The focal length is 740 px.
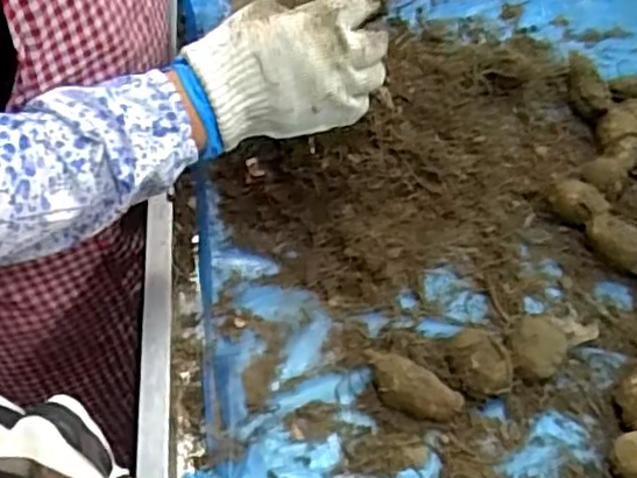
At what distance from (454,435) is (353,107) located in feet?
0.745

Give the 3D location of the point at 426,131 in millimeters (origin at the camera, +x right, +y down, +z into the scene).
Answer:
(95, -94, 642)

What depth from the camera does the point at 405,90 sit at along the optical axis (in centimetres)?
65.6

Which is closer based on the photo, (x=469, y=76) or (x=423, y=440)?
(x=423, y=440)

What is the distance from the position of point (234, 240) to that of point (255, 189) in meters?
0.047

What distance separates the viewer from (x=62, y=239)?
1.497 ft

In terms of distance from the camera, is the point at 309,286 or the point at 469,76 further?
the point at 469,76

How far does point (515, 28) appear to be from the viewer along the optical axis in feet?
2.451

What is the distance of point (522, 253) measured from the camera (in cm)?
58.5

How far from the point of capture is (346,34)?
44.2 centimetres

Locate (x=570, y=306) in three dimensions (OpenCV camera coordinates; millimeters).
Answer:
(191, 51, 561)

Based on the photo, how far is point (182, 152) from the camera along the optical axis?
0.448 metres

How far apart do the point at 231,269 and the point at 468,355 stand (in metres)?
0.188

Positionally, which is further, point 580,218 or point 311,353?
point 580,218

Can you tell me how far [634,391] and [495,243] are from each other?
15.0 cm

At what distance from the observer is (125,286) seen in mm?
648

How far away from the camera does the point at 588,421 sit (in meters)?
0.512

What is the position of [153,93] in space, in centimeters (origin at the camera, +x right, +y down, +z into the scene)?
(-9.8, -8.6, 43.5)

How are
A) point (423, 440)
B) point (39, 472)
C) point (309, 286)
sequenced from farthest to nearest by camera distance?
point (309, 286) > point (423, 440) > point (39, 472)

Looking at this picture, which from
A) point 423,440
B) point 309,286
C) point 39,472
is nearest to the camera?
point 39,472

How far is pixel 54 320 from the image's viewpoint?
613 mm

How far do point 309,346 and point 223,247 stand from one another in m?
0.107

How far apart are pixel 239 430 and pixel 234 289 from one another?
4.38 inches
